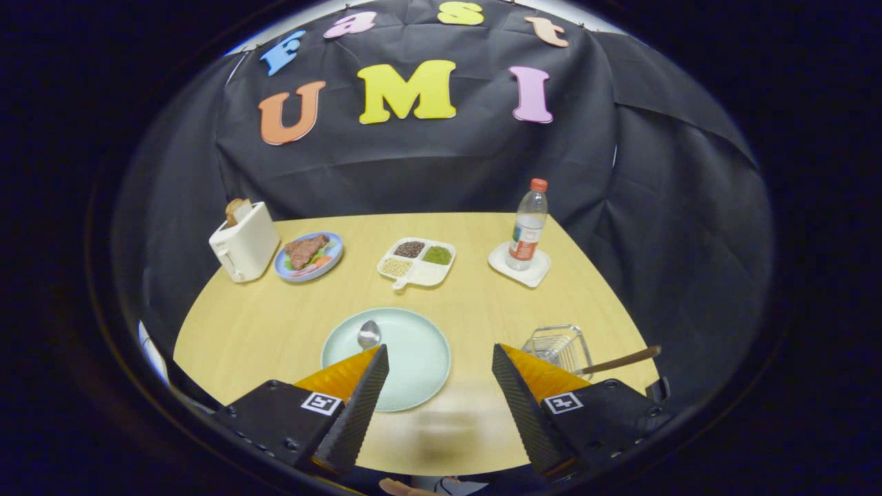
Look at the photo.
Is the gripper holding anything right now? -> No, its jaws are open and empty.
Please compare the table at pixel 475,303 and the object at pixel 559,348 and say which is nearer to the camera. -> the object at pixel 559,348
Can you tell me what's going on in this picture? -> A two-fingered gripper is over a light wooden table set with a toaster, plates, food, a bottle and a wire basket, in front of a black cloth with colourful letters on it.
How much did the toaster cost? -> Can't tell from the photo.
